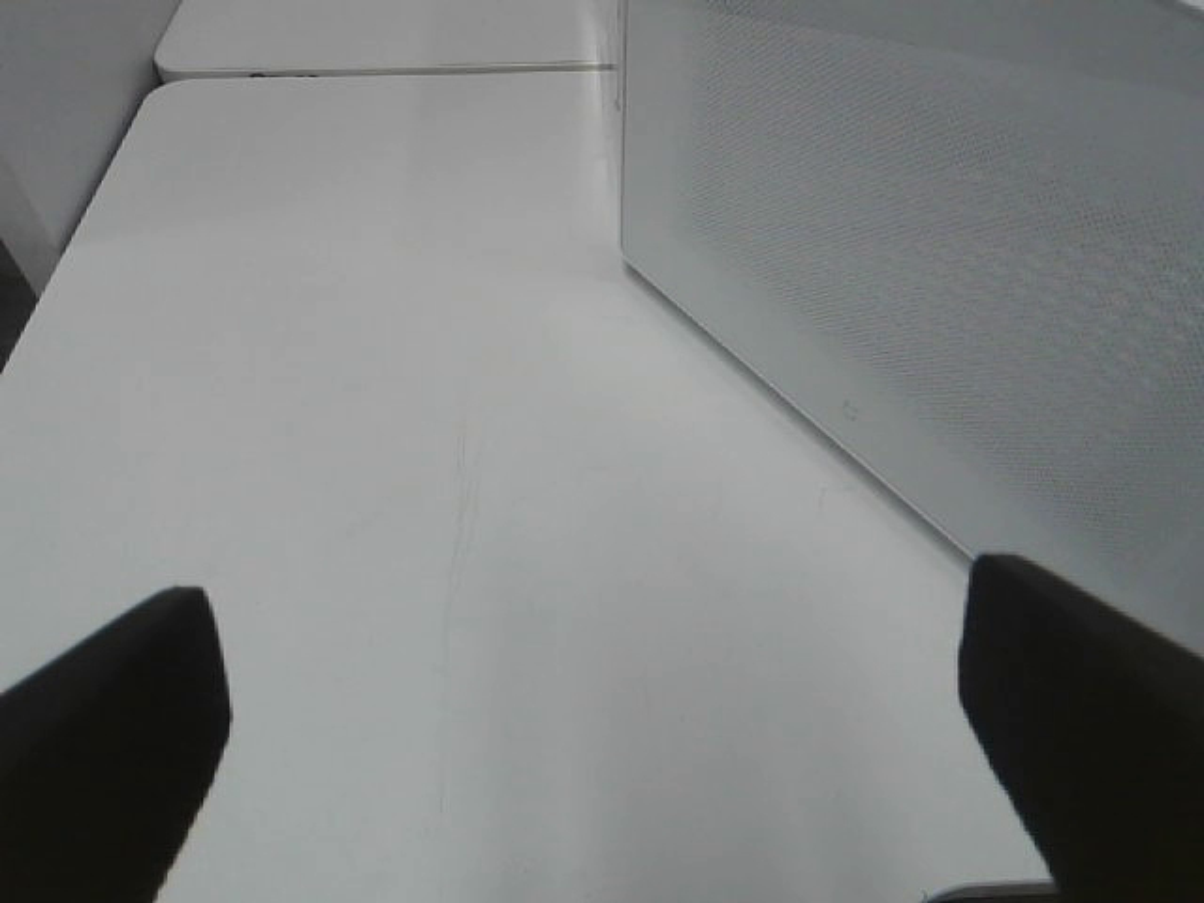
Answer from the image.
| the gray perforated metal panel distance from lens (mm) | 324 |
